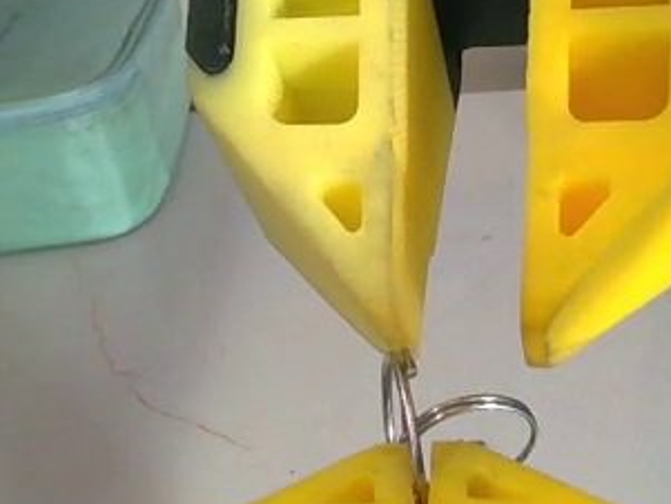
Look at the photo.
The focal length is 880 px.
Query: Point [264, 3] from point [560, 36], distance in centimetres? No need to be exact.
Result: 4
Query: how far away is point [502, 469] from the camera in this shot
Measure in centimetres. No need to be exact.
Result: 8
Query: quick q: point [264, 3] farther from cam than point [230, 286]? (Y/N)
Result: N.
